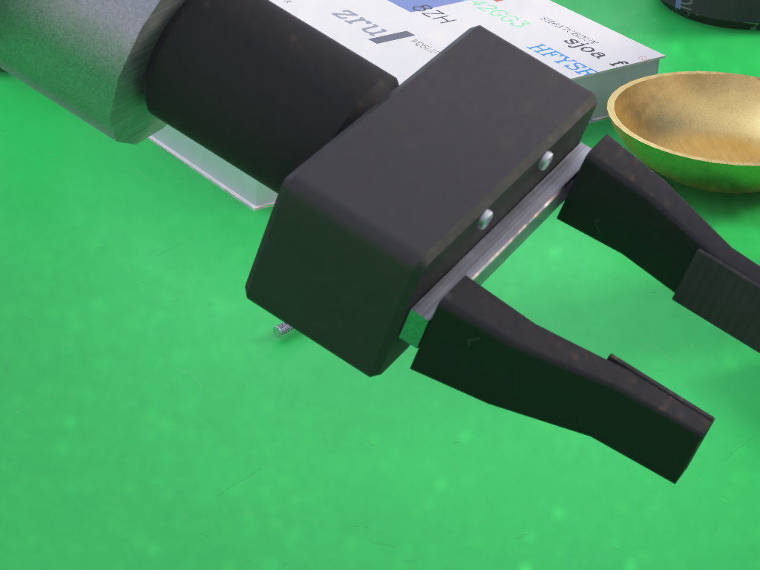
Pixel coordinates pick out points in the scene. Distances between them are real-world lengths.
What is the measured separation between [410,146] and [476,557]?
0.19 meters

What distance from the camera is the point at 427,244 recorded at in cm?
50.3

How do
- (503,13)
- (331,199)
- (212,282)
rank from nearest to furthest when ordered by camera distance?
1. (331,199)
2. (212,282)
3. (503,13)

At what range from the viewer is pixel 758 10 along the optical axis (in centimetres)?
108.9

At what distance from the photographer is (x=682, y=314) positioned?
827 mm

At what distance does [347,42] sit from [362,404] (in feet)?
0.91

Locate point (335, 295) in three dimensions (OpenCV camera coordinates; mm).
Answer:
(-10, 2, 513)

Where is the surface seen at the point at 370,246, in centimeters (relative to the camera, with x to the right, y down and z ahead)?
(-0.2, -0.9, 50.1)

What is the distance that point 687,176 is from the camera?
905 millimetres

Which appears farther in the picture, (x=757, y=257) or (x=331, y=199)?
(x=757, y=257)

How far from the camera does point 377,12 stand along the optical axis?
102.6 cm

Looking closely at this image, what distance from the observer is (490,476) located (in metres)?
0.72

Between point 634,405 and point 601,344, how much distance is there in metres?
0.30

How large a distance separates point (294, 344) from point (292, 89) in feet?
0.86

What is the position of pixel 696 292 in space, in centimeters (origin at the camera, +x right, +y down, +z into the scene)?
(8.0, 0.2, 55.8)

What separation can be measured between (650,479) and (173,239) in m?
0.23

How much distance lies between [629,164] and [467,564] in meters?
0.16

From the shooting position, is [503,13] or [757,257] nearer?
[757,257]

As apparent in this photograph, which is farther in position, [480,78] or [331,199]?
[480,78]

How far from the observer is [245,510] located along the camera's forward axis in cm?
69.5

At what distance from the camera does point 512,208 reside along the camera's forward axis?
1.801 feet

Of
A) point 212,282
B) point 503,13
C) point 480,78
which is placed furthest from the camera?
point 503,13

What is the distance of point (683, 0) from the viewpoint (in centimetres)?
110.0
